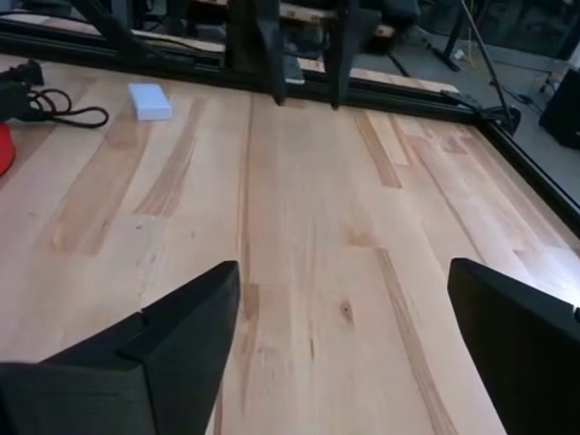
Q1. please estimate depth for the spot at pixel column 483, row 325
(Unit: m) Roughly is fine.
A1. Roughly 0.09 m from the viewpoint.

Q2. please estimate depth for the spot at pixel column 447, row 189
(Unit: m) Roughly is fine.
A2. Roughly 0.43 m from the viewpoint.

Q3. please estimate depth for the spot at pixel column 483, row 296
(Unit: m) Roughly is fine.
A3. Roughly 0.09 m from the viewpoint.

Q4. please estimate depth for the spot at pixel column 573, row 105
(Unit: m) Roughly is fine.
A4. Roughly 2.70 m from the viewpoint.

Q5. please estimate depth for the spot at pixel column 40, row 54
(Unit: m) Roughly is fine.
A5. Roughly 0.51 m from the viewpoint.

